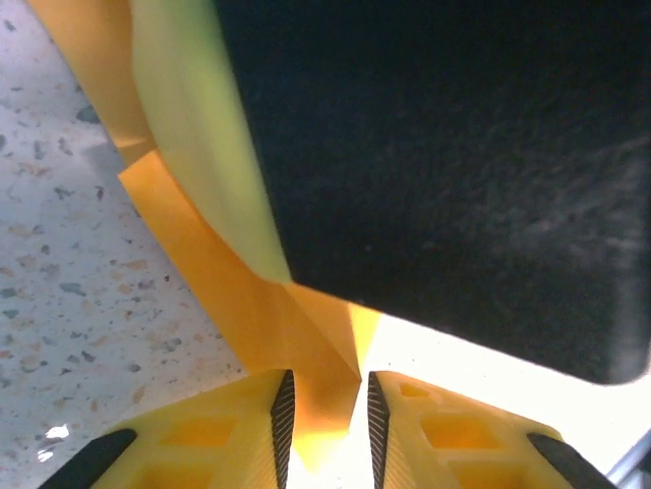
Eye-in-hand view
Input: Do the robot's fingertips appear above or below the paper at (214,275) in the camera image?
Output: below
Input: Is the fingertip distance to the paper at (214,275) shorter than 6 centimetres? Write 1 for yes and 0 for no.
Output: 1
